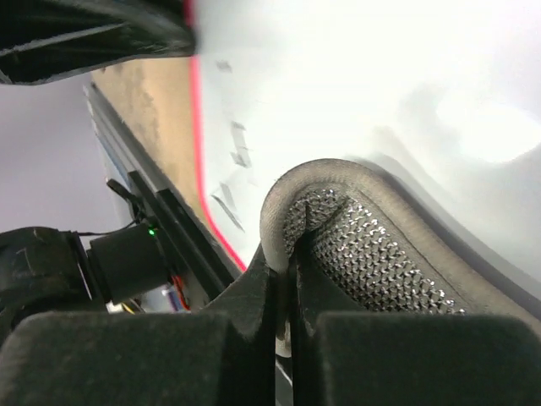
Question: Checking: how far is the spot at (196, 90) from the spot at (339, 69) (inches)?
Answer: 4.3 inches

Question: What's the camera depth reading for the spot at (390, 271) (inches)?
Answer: 3.8 inches

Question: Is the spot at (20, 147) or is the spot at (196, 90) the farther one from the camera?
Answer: the spot at (20, 147)

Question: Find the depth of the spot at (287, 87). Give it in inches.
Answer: 4.8 inches

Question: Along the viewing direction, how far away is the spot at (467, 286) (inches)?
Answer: 3.2 inches

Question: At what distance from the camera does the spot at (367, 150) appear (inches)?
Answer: 3.9 inches

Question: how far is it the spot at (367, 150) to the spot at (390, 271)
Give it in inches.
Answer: 1.3 inches

